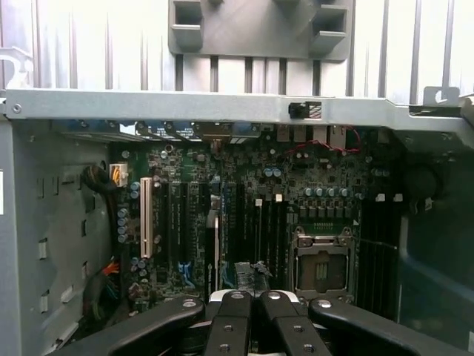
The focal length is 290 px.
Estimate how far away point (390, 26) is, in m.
0.343
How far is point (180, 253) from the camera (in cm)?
32.6
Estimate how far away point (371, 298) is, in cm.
34.0
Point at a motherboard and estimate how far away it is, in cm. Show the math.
Pixel: (272, 199)
Opposite edges: (118, 224), (360, 210)
Apparent size = sqrt((360 - 118)^2 + (224 - 210)^2) = 242 px
Actual size: about 27.2 cm
Distance from the camera = focal length * actual size / apparent size = 290 * 27.2 / 242 = 32.6 cm
